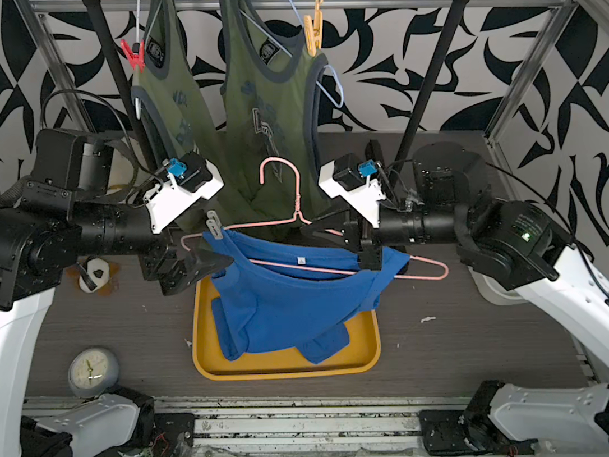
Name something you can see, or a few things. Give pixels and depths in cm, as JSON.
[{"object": "small round clock", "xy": [92, 372], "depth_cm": 78.7}, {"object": "blue wire hanger", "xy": [330, 82], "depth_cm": 115.8}]
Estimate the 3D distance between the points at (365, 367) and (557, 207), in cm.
62.7
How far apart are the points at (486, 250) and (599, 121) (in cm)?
66.5
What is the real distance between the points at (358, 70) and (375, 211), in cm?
68.5
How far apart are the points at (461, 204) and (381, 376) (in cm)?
50.6
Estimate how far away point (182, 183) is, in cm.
43.3
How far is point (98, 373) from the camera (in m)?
0.785
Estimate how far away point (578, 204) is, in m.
0.939
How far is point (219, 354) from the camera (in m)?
0.842
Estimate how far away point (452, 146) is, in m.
0.454
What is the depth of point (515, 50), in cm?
106.0
